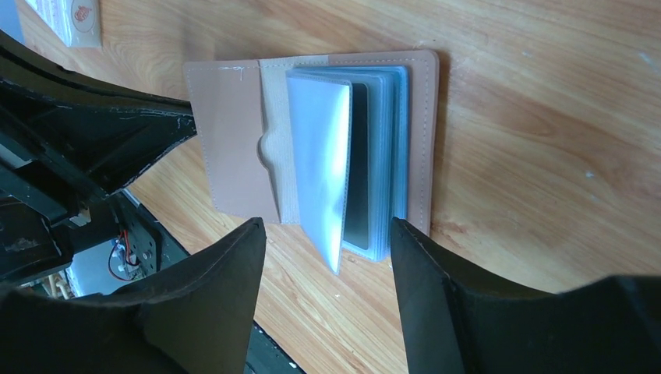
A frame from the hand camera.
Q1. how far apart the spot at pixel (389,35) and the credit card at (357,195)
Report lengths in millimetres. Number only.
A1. 75

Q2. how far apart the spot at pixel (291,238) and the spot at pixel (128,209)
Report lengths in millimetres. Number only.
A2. 266

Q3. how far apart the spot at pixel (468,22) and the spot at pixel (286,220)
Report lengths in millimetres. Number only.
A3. 150

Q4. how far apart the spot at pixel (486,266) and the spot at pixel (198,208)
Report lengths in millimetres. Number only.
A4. 250

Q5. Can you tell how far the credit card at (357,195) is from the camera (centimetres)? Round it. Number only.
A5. 16

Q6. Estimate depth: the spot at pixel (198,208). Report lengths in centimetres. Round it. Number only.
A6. 31

